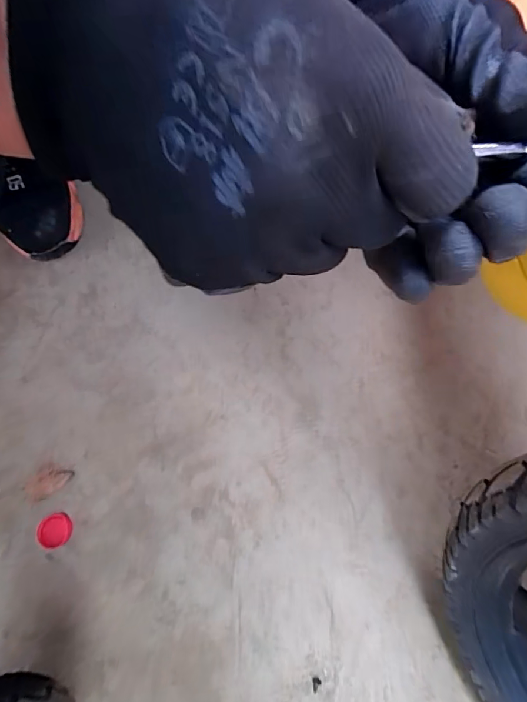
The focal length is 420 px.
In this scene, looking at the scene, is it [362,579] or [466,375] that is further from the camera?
[466,375]

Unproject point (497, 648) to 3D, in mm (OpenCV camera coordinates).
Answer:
(192, 244, 347)

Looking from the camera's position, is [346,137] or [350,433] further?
[350,433]

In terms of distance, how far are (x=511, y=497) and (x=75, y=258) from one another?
511mm

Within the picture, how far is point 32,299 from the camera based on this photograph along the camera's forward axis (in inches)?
20.09

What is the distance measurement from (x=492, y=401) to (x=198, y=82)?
467 millimetres

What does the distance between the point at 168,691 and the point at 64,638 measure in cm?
11.5

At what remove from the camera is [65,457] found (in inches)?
18.10

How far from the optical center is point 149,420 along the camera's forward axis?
0.470 m

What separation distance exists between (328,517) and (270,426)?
111mm

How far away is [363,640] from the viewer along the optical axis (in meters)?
0.410

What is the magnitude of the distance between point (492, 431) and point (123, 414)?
403 mm

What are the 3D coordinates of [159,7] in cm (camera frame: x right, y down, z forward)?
(-2.3, -7.7, 9.5)

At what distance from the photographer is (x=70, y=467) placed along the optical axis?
457 mm

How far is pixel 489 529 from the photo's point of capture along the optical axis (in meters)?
0.290

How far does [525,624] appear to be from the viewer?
335 mm

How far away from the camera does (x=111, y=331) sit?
0.490m

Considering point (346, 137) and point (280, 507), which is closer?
point (346, 137)

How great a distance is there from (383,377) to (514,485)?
211 mm

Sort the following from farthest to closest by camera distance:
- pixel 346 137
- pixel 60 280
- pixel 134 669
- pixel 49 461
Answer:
pixel 60 280, pixel 49 461, pixel 134 669, pixel 346 137

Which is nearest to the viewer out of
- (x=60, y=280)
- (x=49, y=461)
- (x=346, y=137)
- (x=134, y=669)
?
(x=346, y=137)

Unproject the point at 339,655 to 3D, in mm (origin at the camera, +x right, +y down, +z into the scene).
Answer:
(73, 292, 406)

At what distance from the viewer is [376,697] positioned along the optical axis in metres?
0.398
